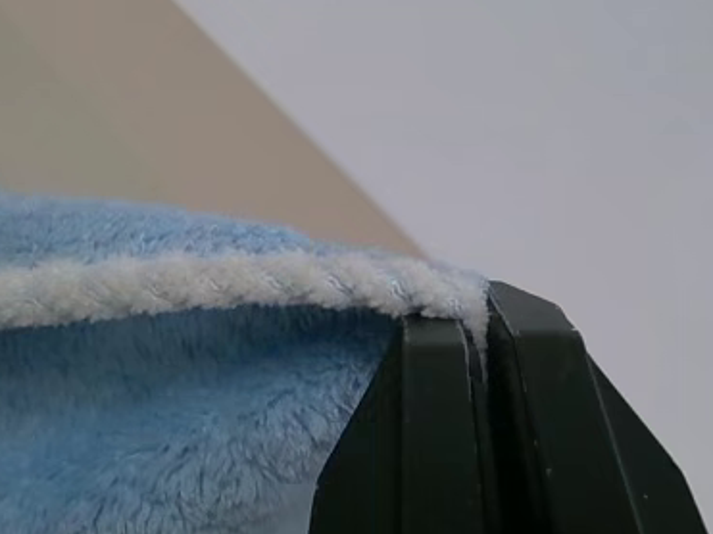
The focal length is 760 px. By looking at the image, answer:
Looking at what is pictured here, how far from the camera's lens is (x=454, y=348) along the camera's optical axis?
0.077m

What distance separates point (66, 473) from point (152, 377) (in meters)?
0.016

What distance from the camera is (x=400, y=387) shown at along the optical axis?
2.92 inches

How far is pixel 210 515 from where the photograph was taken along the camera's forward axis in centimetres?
9.4

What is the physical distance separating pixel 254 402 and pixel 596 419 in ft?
0.138

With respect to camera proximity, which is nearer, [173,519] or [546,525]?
[546,525]

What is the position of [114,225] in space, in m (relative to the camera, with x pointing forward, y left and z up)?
(0.090, 0.028, 0.005)

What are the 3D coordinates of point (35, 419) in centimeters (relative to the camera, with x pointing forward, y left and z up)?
(9.8, 4.1, -2.0)

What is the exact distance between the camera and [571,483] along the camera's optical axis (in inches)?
2.48

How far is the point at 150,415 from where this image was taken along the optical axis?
3.78 inches

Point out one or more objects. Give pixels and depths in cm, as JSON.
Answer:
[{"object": "whitish hem", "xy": [77, 294], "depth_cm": 7.8}]

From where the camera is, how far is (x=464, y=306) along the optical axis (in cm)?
8.6

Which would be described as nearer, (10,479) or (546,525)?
(546,525)

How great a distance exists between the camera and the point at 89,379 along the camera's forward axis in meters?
0.097

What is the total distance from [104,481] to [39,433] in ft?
0.037

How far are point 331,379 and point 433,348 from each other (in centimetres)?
1.9

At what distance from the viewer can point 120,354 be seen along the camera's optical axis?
0.096 metres
